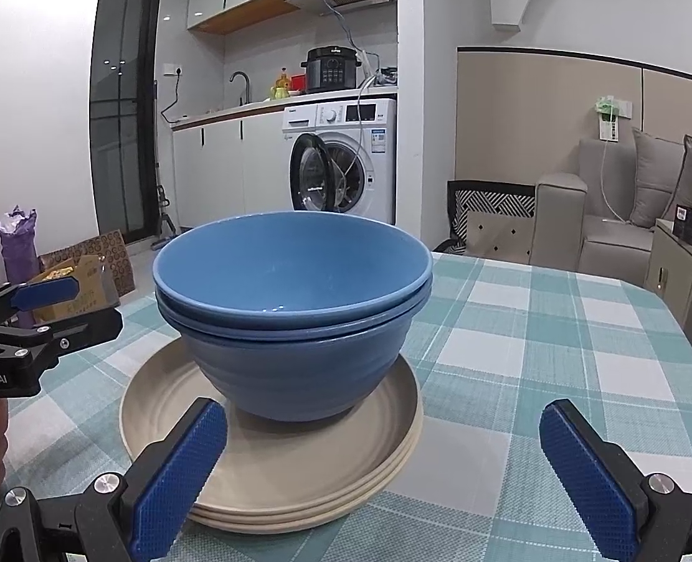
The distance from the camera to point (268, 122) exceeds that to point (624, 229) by 0.77 metres.
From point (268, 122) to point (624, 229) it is 1.89 metres.
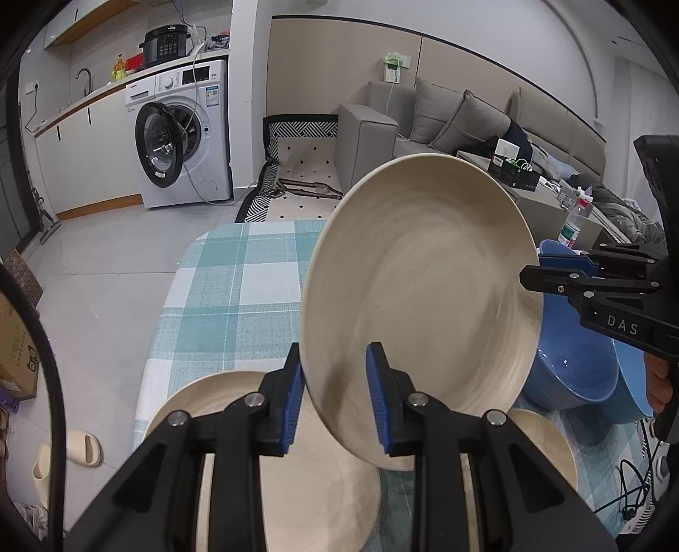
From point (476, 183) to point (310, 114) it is 1.80 metres.
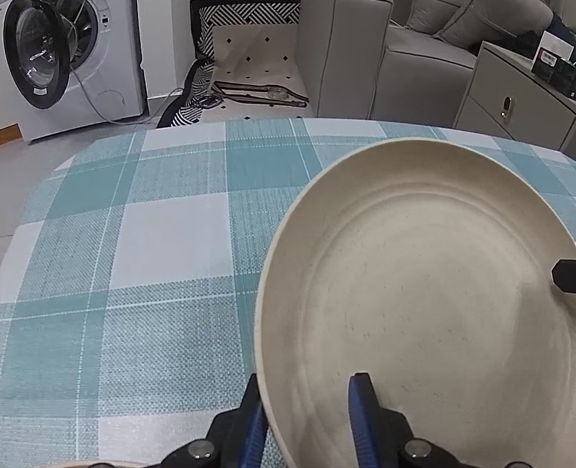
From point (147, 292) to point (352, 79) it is 1.07 metres.
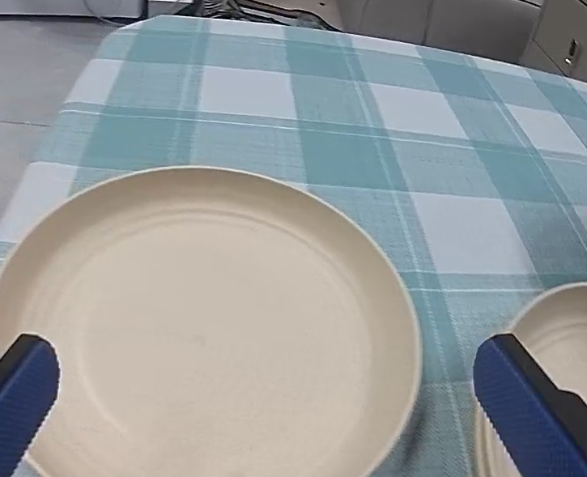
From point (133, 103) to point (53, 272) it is 0.18 metres.
